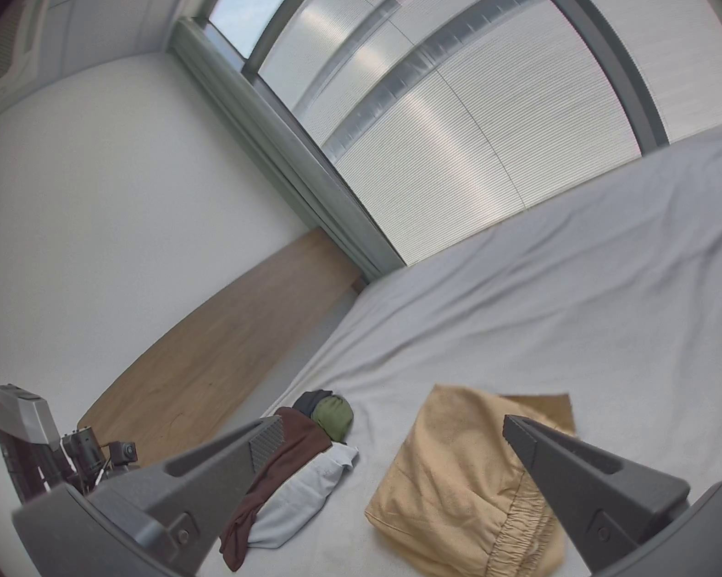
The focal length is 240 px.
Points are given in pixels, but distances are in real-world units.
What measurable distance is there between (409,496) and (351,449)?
0.697 ft

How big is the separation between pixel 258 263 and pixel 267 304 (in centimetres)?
20.6

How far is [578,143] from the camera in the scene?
64.5cm

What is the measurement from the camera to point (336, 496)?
33.3cm

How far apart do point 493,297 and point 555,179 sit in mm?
777

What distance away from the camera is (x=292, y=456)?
0.439 meters

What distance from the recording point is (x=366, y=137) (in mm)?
1136

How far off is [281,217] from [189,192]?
0.528 m

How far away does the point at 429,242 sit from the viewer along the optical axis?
125.8cm

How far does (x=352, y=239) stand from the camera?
52.41 inches

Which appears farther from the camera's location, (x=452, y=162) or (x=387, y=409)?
(x=452, y=162)

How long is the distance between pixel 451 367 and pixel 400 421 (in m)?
0.139

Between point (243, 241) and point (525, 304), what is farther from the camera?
point (243, 241)

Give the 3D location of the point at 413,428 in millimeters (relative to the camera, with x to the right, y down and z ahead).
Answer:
(72, 203, 307)

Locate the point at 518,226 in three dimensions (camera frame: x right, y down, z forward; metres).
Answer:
(0.552, -0.227, 0.721)

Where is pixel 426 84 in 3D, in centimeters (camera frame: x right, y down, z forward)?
(26.3, -92.4, 84.9)

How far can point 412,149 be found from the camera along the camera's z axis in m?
1.051

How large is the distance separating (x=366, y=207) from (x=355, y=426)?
1175 millimetres

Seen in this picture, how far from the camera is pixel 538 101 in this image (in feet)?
2.142

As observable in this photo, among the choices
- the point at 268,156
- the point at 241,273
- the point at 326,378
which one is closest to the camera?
the point at 326,378

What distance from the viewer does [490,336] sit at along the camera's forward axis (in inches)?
16.03

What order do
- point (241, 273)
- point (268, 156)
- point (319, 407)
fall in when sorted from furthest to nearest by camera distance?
point (268, 156), point (241, 273), point (319, 407)

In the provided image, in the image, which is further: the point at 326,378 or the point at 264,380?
the point at 264,380
